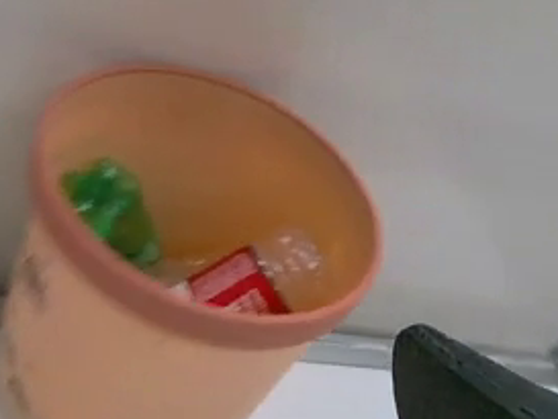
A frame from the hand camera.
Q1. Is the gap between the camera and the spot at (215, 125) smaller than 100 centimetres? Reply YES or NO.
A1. YES

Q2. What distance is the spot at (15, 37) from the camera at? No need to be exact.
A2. 54 centimetres

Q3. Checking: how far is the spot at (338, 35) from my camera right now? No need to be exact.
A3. 61 centimetres

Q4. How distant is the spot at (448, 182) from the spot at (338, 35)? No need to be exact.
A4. 20 centimetres

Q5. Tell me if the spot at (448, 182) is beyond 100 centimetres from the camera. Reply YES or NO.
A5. NO

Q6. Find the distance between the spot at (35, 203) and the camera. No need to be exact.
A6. 48 centimetres

